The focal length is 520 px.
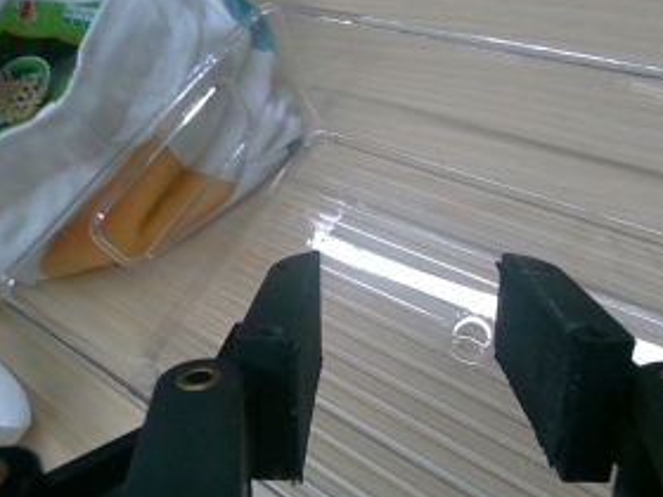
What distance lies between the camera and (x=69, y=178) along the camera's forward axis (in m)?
0.201

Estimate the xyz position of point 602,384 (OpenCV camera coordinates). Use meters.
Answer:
(0.038, 0.019, 0.070)

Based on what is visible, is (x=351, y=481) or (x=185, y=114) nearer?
(x=351, y=481)

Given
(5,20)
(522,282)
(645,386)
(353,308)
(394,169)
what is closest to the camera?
(645,386)

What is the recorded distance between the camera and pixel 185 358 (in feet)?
0.761

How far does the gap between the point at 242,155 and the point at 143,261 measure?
73mm

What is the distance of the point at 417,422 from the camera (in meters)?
0.188

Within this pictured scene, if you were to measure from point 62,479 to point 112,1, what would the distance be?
18.3cm

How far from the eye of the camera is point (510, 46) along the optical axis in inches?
10.99

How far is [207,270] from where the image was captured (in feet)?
0.836

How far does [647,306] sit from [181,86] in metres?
0.203

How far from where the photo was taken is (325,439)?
0.638 feet

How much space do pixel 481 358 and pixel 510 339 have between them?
105 mm

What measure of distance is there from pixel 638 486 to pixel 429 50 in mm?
273

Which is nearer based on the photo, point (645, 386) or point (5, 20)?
point (645, 386)

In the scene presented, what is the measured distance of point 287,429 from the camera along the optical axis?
0.076 meters

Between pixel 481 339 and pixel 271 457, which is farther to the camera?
pixel 481 339

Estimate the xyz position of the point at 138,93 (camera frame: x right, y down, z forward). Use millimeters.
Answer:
(-74, -60, 205)

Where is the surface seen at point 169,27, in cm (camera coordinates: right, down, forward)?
(-6.4, -8.8, 21.1)

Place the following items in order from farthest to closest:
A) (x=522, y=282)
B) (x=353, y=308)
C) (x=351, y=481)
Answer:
(x=353, y=308) → (x=351, y=481) → (x=522, y=282)

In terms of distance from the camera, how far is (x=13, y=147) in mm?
181

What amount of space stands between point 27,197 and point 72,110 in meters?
0.044

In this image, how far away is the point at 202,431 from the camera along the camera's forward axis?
0.061 m
